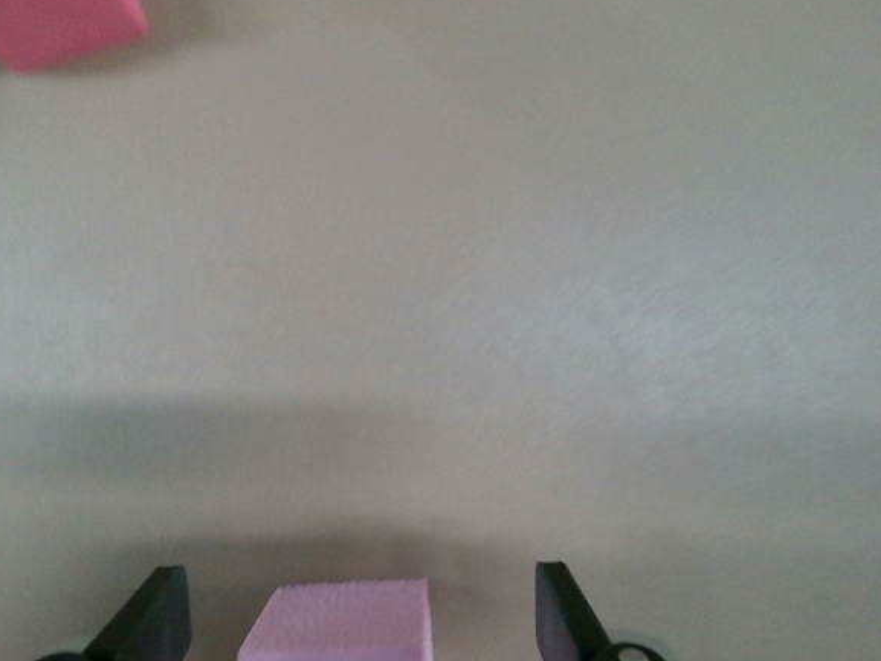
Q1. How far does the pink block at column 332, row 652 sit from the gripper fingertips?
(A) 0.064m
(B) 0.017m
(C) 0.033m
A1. (C)

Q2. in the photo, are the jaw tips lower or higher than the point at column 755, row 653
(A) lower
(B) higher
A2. (B)

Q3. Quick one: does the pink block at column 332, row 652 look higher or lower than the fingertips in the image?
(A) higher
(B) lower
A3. (B)

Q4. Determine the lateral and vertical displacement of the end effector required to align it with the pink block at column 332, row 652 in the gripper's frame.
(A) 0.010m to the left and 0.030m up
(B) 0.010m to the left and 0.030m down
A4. (B)

